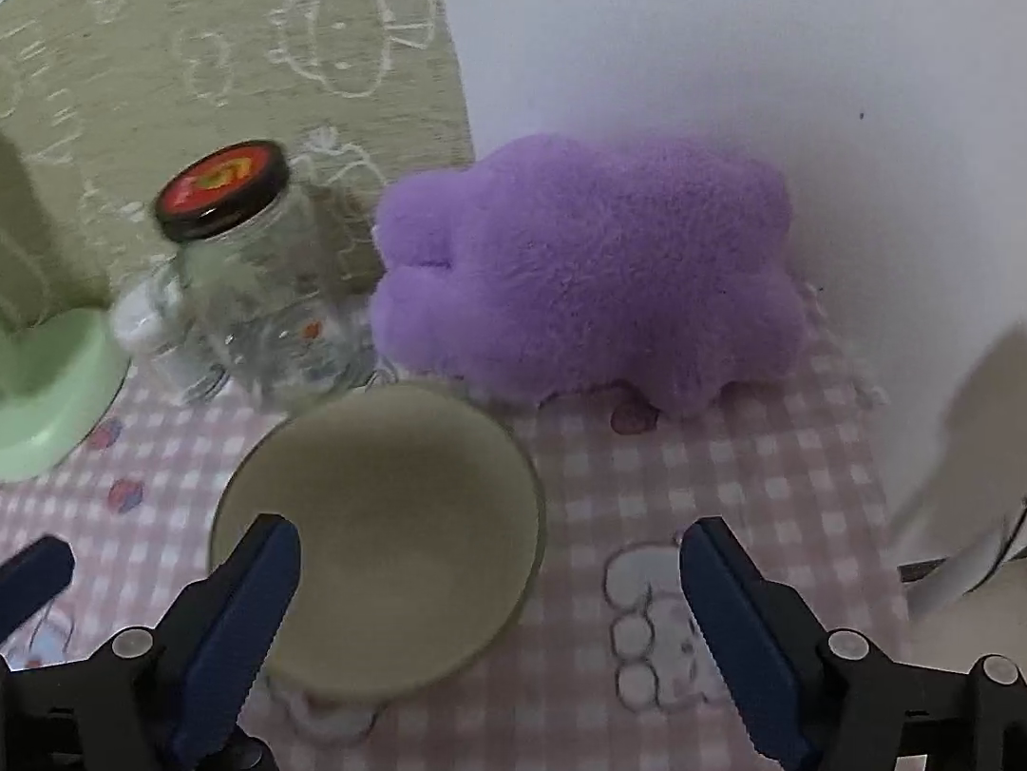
<question>Please work out how wide the purple plush toy at <565, 264> is. In m, please. Leave out the unit.</question>
<answer>0.119</answer>
